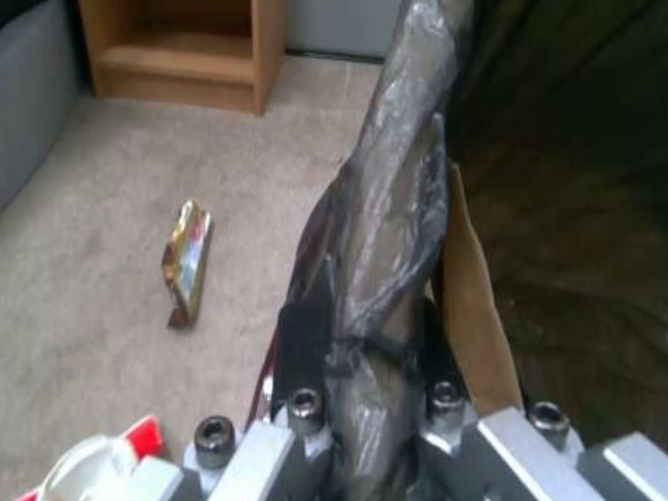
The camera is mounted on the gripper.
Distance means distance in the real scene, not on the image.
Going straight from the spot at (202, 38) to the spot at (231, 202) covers 49.3 cm.
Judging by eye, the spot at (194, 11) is 128.7 cm from the camera.
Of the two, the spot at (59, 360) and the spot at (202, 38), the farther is the spot at (202, 38).
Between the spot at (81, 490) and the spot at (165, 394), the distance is 15.9 cm.
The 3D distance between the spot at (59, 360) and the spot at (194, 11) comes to 91.3 cm.
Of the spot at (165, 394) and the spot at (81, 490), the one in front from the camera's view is the spot at (81, 490).
